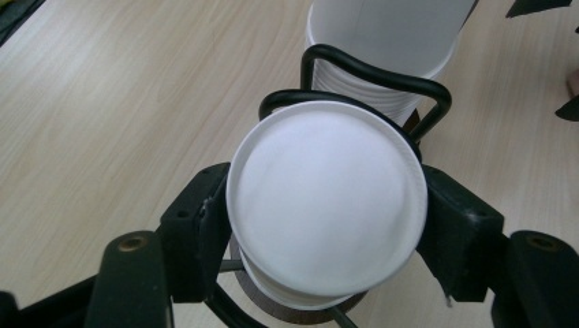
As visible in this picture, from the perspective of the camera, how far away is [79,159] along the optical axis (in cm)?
25.0

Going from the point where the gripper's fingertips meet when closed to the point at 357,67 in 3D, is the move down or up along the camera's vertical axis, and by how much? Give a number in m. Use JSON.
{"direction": "up", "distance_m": 0.046}

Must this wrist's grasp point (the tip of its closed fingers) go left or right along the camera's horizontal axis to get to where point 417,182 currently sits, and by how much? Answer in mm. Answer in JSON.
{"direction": "right", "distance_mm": 25}

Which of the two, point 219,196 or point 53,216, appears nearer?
point 219,196

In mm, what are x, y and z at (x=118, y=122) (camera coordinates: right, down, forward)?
(-152, -37, 261)

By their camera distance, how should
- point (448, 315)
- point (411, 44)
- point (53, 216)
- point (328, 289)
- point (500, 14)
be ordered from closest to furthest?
point (328, 289)
point (411, 44)
point (448, 315)
point (53, 216)
point (500, 14)

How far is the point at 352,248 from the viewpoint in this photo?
0.076m

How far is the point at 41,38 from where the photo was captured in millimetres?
293

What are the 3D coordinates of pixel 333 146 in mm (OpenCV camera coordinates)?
(12, -5, 83)

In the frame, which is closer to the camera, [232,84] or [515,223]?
[515,223]

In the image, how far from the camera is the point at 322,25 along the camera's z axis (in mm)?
133

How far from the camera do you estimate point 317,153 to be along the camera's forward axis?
0.083 m

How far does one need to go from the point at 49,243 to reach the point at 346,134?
25.6 centimetres

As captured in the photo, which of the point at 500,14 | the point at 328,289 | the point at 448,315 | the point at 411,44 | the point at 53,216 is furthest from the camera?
the point at 500,14

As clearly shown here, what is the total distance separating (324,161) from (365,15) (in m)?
0.065

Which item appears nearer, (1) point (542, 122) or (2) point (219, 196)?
(2) point (219, 196)

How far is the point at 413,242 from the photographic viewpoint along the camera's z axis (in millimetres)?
75

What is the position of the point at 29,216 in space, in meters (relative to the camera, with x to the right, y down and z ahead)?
(-0.208, 0.042, 0.234)

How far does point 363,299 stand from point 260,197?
6.56 inches

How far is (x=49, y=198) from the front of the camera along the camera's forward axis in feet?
0.784

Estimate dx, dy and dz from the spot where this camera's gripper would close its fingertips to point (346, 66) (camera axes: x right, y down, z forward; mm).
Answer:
(13, -47, 7)

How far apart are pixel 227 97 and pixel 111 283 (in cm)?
22.8

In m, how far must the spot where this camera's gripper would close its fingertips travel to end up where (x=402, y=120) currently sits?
0.099

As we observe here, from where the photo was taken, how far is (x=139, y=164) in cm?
24.7

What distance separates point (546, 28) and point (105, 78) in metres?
0.422

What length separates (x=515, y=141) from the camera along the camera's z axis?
0.246 m

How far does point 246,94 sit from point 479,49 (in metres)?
0.222
